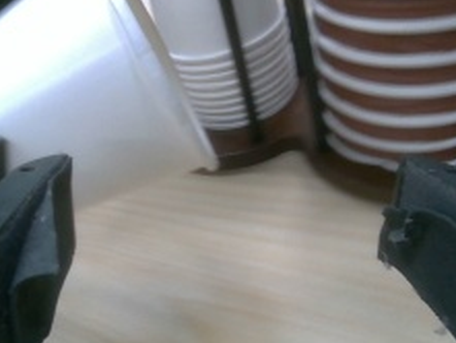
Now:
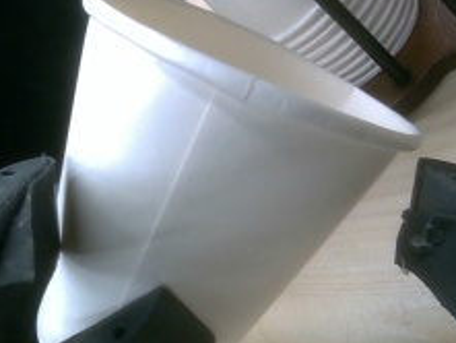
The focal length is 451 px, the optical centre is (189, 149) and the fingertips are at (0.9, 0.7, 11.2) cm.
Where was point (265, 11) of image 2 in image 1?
[189, 32]
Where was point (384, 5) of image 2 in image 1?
[272, 79]
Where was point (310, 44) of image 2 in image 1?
[204, 77]
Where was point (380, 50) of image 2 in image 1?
[252, 110]
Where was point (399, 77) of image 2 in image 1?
[254, 136]
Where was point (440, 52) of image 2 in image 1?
[289, 133]
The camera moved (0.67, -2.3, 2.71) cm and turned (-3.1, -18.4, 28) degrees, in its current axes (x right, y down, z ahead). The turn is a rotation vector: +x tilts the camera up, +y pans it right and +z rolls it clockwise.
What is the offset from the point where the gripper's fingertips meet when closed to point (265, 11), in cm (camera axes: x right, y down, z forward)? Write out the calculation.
Match in image 1: (189, 32)
Lens distortion: small
Corrected for the turn = (189, 32) rotated by (3.1, 18.4, -28) degrees = (269, -19)
Shift in y = -19 - 11 = -30 px
Pixels from centre = -19 - 149 = -168 px
Depth = (focal length * move down - pixels from centre * move ahead) / shift = (451 * (-2.3) - (-168) * 2.71) / (-30) = (-1037.3 - (-455.28)) / (-30) = -582.02 / (-30) = 19.4 cm
Right of the camera = (x - centre x) * depth / focal length = (265 - 189) * 19.4 / 451 = 3.3 cm
Down from the camera = (y - centre y) * depth / focal length = (11 - 149) * 19.4 / 451 = -5.9 cm
From the fingertips = (right, down, depth) - fingertips = (3.3, -5.9, 19.4) - (0.9, 0.7, 11.2) = (2.4, -6.6, 8.2) cm
Between the fingers? no
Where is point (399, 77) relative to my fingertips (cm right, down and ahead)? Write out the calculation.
Match in image 1: (254, 136)
Lens distortion: small
Corrected for the turn = (254, 136) rotated by (3.1, 18.4, -28) degrees = (387, 40)
Shift in y = 40 - 77 = -37 px
Pixels from centre = 40 - 149 = -109 px
Depth = (focal length * move down - pixels from centre * move ahead) / shift = (451 * (-2.3) - (-109) * 2.71) / (-37) = (-1037.3 - (-295.39)) / (-37) = -741.91 / (-37) = 20.1 cm
Right of the camera = (x - centre x) * depth / focal length = (399 - 189) * 20.1 / 451 = 9.4 cm
Down from the camera = (y - centre y) * depth / focal length = (77 - 149) * 20.1 / 451 = -3.2 cm
From the fingertips = (right, down, depth) - fingertips = (9.4, -3.2, 20.1) - (0.9, 0.7, 11.2) = (8.5, -3.9, 8.9) cm
Between the fingers? no
